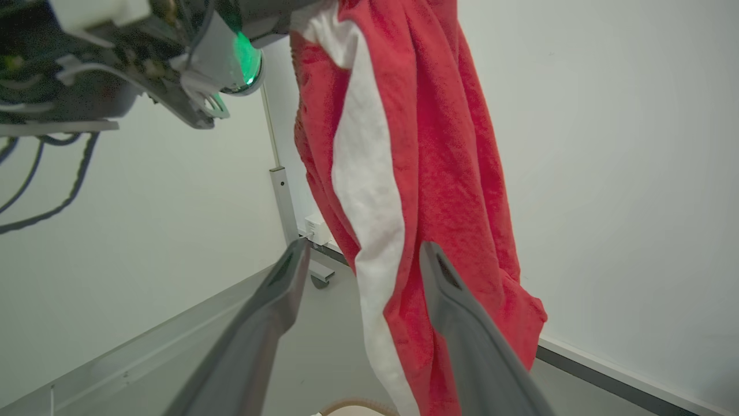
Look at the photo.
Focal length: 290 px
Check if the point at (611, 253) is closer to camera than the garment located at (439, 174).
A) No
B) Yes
A
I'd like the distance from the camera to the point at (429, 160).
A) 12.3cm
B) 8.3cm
A
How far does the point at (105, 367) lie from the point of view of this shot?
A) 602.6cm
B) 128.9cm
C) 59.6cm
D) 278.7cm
C
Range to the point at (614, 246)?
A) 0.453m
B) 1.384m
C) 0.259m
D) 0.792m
A
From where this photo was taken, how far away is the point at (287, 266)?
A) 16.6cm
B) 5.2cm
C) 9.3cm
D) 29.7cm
C
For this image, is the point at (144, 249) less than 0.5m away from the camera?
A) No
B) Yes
A
